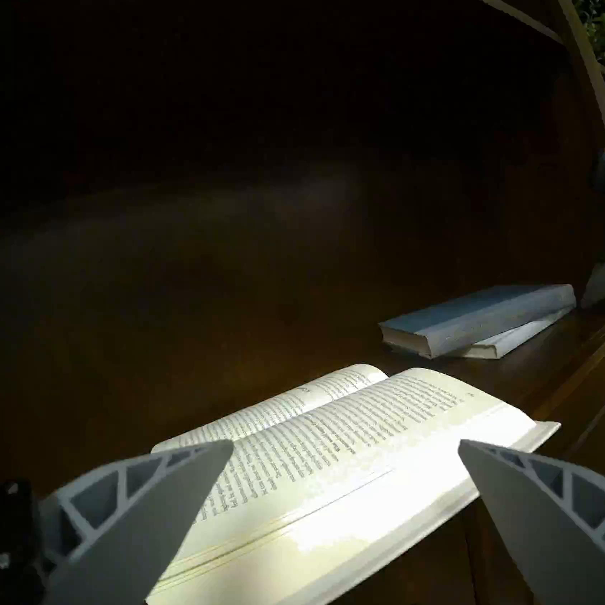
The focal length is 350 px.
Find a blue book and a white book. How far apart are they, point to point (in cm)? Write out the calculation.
Blue book: pixel (435, 331), depth ≈ 44.3 cm
White book: pixel (493, 348), depth ≈ 41.3 cm
Gap across the image ≈ 6.6 cm
Depth gap = 44.3 - 41.3 = 3.0 cm
Total distance = √(gap across the image² + depth gap²) = √(6.6² + 3.0²) = 7.2 cm
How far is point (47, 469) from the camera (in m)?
0.335
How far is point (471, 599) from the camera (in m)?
0.251
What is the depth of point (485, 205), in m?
0.602
